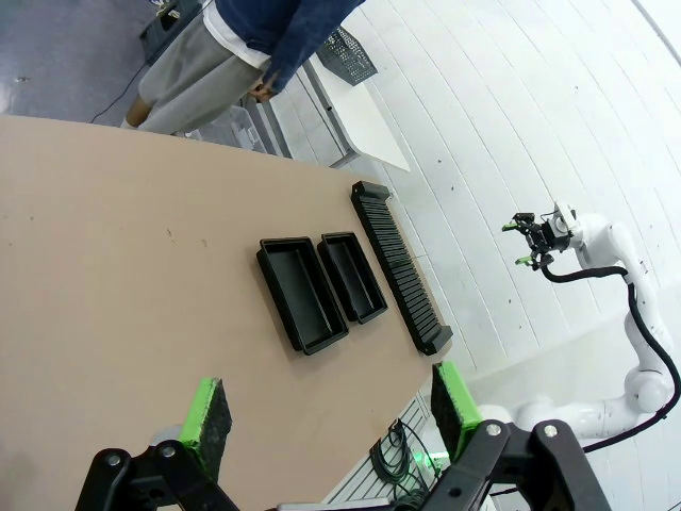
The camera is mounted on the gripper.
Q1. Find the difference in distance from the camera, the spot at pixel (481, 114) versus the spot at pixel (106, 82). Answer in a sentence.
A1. Along the depth axis, the spot at pixel (481, 114) lies beyond the spot at pixel (106, 82) by 0.35m.

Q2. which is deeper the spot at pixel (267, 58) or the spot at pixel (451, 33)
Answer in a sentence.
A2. For the spot at pixel (267, 58) versus the spot at pixel (451, 33), the deeper object is the spot at pixel (451, 33).

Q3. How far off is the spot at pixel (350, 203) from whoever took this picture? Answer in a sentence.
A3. Relative to the camera, the spot at pixel (350, 203) sits at a depth of 0.97m.

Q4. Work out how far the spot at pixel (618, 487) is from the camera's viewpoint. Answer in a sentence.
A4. Measured from the camera, the spot at pixel (618, 487) is 1.56m away.

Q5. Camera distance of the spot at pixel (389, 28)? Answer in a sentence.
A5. The spot at pixel (389, 28) appears at a camera distance of 2.05m.

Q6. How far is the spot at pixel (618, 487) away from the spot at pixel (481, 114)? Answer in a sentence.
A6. The spot at pixel (618, 487) and the spot at pixel (481, 114) are 2.33m apart.

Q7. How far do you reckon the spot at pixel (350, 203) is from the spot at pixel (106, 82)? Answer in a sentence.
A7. The spot at pixel (350, 203) and the spot at pixel (106, 82) are 1.48m apart.

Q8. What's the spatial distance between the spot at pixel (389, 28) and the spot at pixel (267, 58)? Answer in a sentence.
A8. The actual distance between the spot at pixel (389, 28) and the spot at pixel (267, 58) is close to 1.38m.

